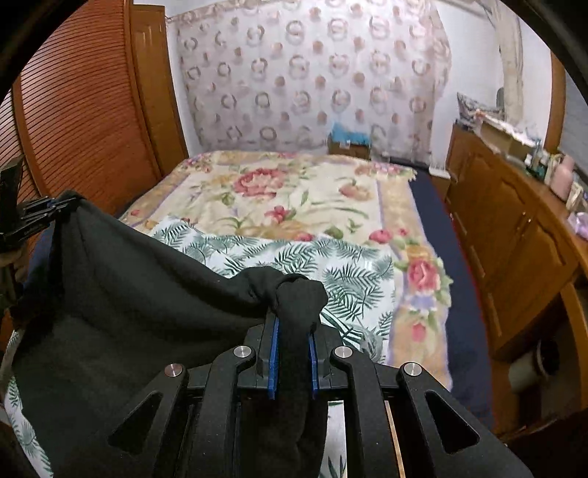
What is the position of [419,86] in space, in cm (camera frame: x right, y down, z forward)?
(105.0, -133.9, 123.9)

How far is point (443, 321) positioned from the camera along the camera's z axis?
1.803ft

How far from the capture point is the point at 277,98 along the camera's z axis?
1615mm

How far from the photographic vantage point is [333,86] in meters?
1.456

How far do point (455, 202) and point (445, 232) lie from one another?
0.873 m

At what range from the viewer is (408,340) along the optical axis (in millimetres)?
521

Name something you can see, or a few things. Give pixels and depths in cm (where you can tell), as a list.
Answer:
- cloth (129, 294)
- wooden cabinet (515, 228)
- dark blue sheet (434, 228): 89.6 cm

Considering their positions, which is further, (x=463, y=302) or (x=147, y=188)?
(x=147, y=188)

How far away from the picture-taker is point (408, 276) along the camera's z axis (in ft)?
2.194

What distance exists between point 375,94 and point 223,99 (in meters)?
1.320

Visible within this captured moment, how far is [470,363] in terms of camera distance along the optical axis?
0.463m

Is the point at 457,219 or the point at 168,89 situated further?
the point at 457,219

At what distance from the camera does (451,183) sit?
4.965 ft

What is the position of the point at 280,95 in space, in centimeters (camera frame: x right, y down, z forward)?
(-7.3, -132.7, 159.3)

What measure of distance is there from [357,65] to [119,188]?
6.048ft

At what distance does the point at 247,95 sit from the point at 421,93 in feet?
4.878

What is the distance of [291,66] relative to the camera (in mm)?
1390

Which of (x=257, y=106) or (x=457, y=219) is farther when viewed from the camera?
(x=257, y=106)
